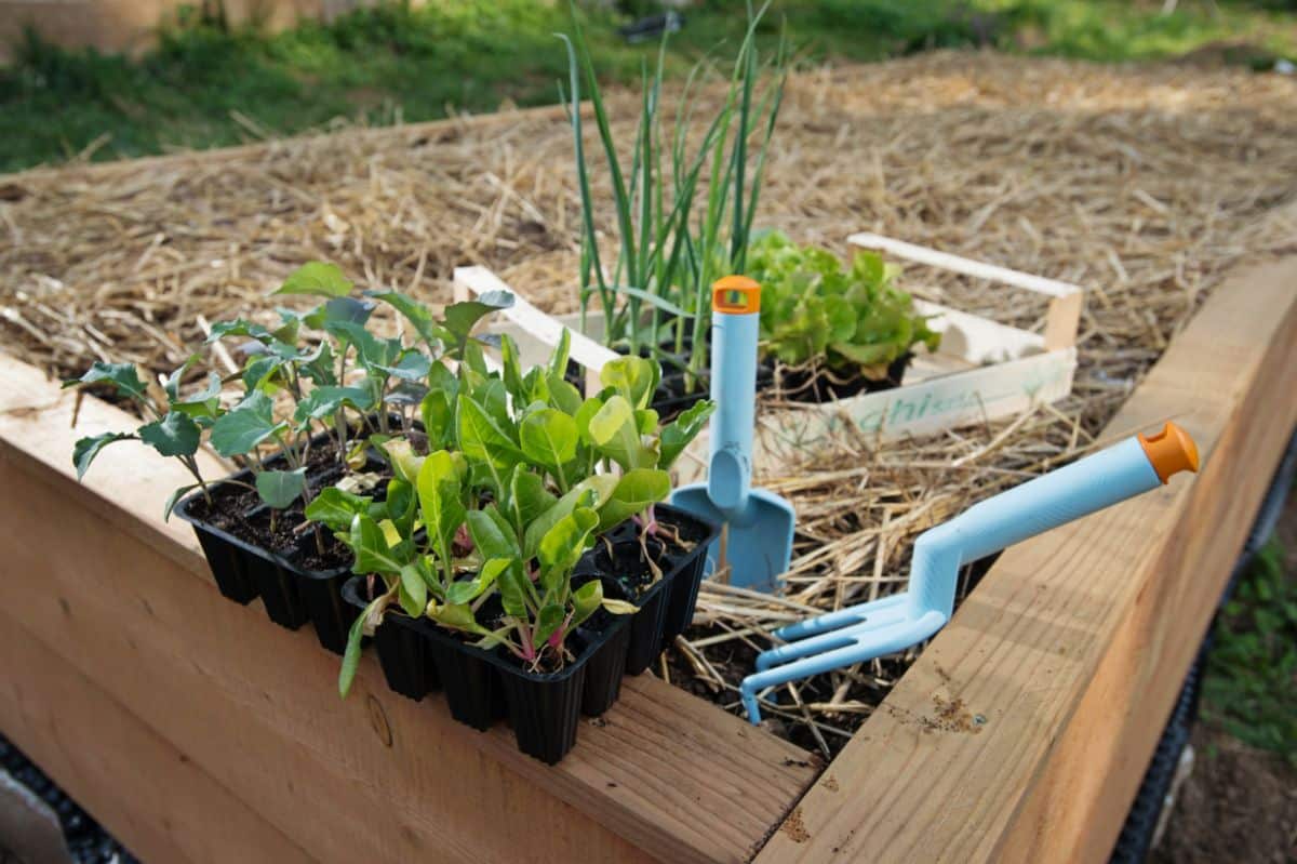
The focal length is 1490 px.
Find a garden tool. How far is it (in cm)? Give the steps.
Location: (965, 547)
Edge pixels: (739, 692), (1182, 430)
Apparent size = √((1182 − 739)² + (692 − 430)²) = 515 px
True size ≈ 28.0 cm
Depth = focal length × true size ÷ apparent size = 1490 × 28.0 ÷ 515 = 81.0 cm
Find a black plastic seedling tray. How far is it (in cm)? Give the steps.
Location: (504, 677)
Edge pixels: (345, 599), (615, 701)
Apparent size = √((615 − 345)² + (701 − 599)²) = 289 px
True size ≈ 14.8 cm
Depth = focal length × true size ÷ apparent size = 1490 × 14.8 ÷ 289 = 76.3 cm
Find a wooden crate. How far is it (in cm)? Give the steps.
Location: (916, 404)
Edge pixels: (459, 296), (1071, 363)
Apparent size = √((1071 − 459)² + (363 − 296)²) = 616 px
True size ≈ 52.4 cm
Depth = focal length × true size ÷ apparent size = 1490 × 52.4 ÷ 616 = 126.7 cm
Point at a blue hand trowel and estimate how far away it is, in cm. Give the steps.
Location: (733, 450)
Edge pixels: (727, 277), (751, 588)
Apparent size = √((751 − 727)² + (588 − 277)²) = 312 px
True size ≈ 20.0 cm
Depth = focal length × true size ÷ apparent size = 1490 × 20.0 ÷ 312 = 95.5 cm
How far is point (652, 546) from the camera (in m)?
0.843
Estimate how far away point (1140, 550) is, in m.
0.966
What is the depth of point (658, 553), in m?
0.839
